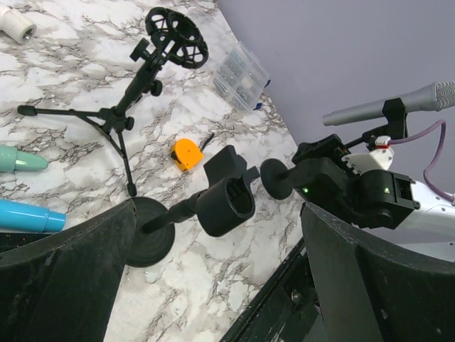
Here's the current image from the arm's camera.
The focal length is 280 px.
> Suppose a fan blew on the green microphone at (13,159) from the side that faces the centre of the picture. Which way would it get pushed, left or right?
left
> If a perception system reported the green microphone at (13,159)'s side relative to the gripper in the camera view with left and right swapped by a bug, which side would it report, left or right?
right
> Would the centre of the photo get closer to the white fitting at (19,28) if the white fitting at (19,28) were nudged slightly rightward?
yes
